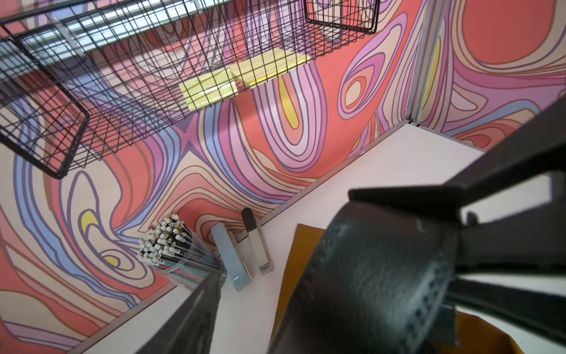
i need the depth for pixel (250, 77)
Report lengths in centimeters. 20.9 cm.
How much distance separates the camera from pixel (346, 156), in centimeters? 65.5 cm.
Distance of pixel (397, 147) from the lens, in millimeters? 626 mm.
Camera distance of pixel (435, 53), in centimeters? 58.5 cm.
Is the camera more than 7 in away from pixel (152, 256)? Yes.
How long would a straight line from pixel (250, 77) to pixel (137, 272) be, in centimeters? 47.9 cm.
